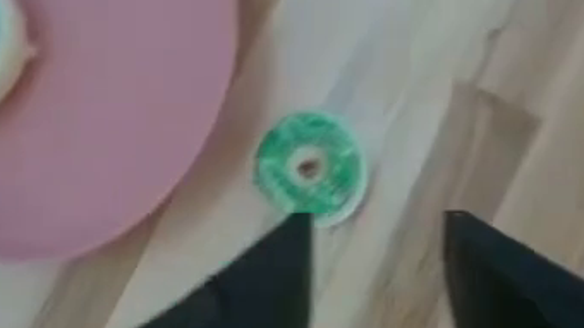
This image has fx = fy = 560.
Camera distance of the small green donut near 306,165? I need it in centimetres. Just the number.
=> 23.3
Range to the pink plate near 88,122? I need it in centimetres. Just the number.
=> 27.3
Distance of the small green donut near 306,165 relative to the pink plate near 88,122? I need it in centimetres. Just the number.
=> 11.3
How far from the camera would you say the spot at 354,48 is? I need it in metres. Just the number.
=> 0.249
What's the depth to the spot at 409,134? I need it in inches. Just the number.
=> 9.4
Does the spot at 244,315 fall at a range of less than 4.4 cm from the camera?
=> no
